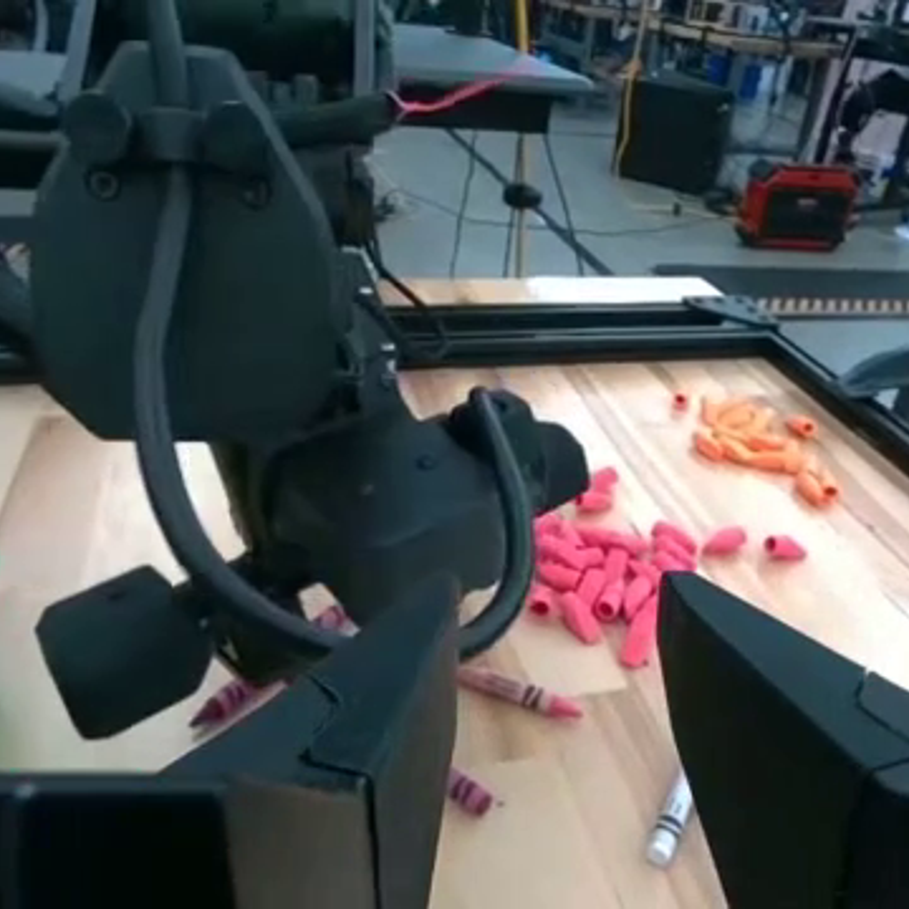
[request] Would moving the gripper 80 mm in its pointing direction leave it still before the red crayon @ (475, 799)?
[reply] Yes
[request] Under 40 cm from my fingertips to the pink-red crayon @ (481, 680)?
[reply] Yes
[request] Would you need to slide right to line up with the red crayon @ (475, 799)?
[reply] No
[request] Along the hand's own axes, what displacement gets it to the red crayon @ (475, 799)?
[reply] 17 mm to the left, 158 mm down, 131 mm forward
